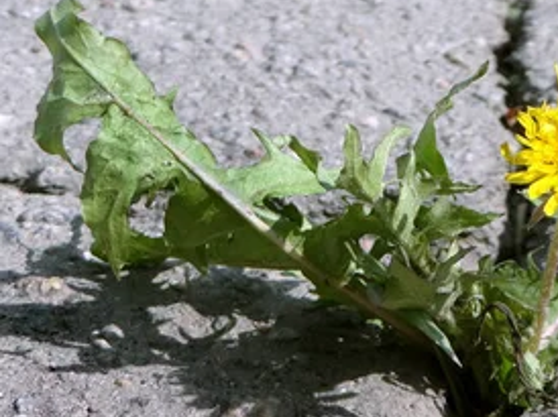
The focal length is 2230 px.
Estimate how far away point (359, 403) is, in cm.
42.2
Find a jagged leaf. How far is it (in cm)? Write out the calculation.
Position in the image: (430, 133)
Opposite edges: (424, 171), (485, 62)
Size in pixels = √((485 − 424)² + (171 − 62)²) = 125 px
Actual size ≈ 2.4 cm
Depth = focal length × actual size / size in pixels = 2230 × 2.4 / 125 = 42.8 cm
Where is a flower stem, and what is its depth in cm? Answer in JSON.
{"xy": [546, 283], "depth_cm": 41.0}
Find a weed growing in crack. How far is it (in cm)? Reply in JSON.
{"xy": [432, 222], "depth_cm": 41.5}
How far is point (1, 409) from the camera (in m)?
0.414
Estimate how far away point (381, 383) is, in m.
0.427
